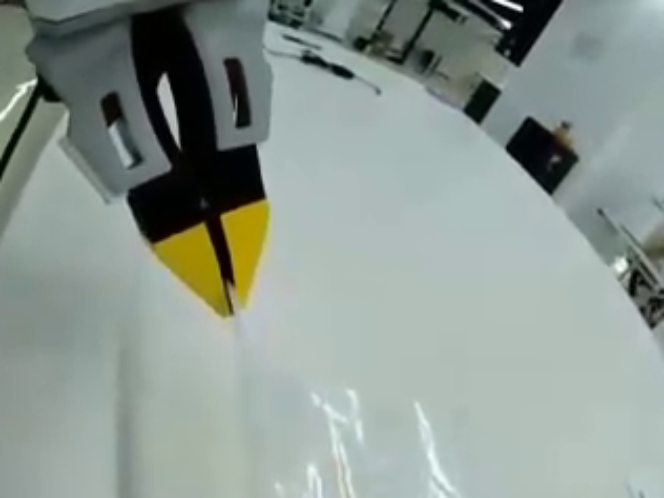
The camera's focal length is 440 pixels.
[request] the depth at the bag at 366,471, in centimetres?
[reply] Roughly 22.7 cm.
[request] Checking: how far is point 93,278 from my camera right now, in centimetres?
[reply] Roughly 24.3 cm.
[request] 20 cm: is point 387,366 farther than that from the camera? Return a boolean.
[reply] True
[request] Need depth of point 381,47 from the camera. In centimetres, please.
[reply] Roughly 582.7 cm from the viewpoint.
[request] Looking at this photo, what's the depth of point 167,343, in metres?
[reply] Looks like 0.232 m.
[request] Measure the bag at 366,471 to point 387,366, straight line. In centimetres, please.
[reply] roughly 9.1 cm
